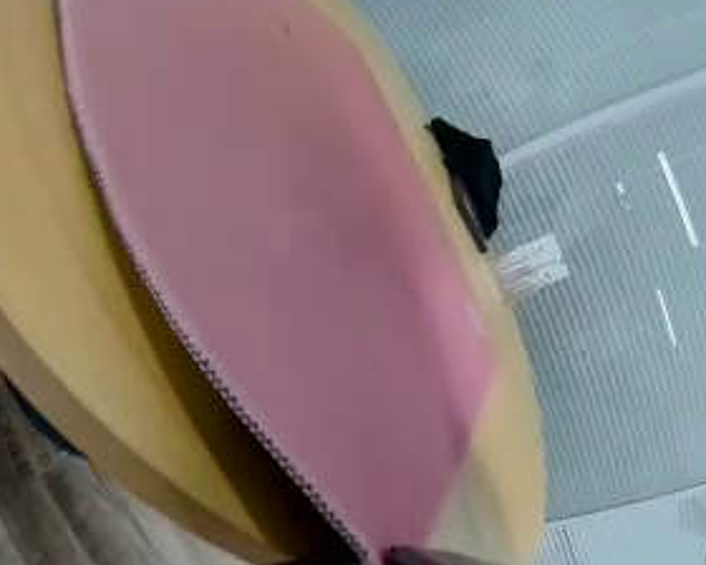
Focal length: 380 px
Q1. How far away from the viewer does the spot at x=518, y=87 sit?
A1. 36 inches.

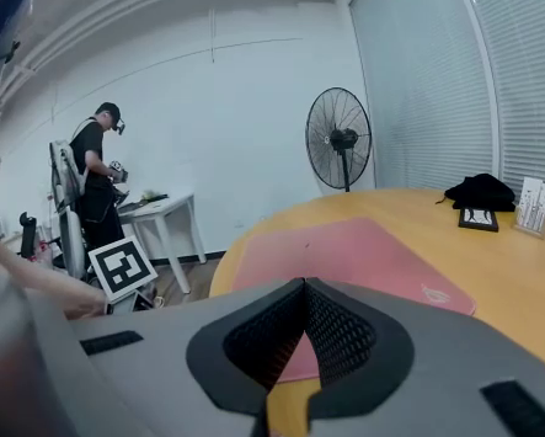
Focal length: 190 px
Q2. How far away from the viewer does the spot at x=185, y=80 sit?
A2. 56 inches.

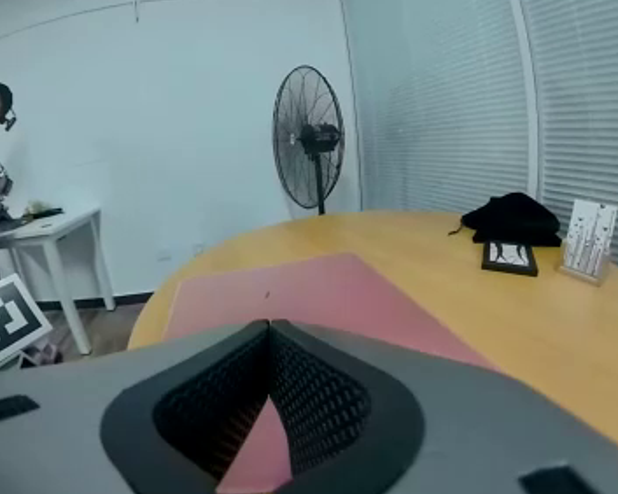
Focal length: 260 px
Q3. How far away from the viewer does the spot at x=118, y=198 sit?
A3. 55 inches.

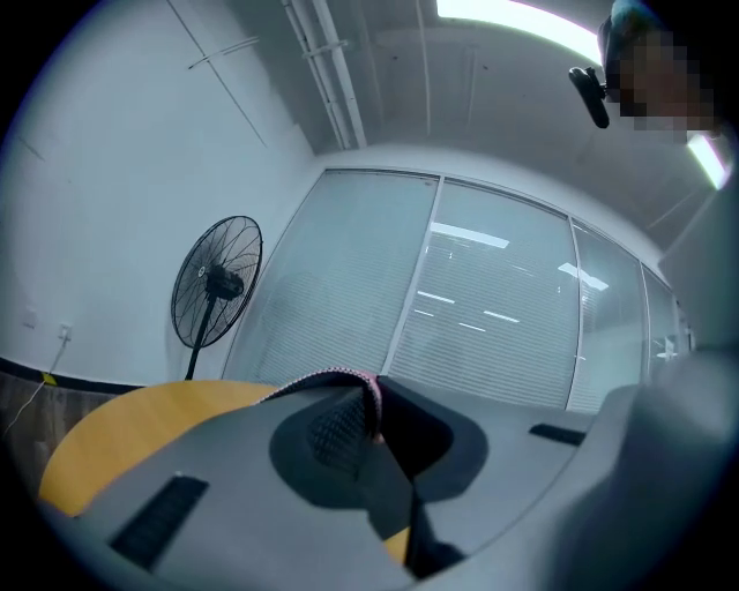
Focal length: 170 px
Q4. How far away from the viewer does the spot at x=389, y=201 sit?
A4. 44 inches.

